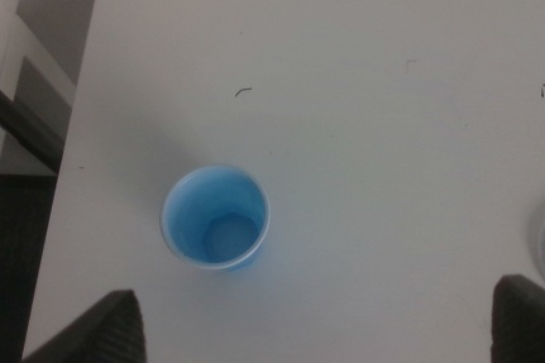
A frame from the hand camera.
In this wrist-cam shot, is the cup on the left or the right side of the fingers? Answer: Left.
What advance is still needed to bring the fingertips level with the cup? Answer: 0.287 metres.
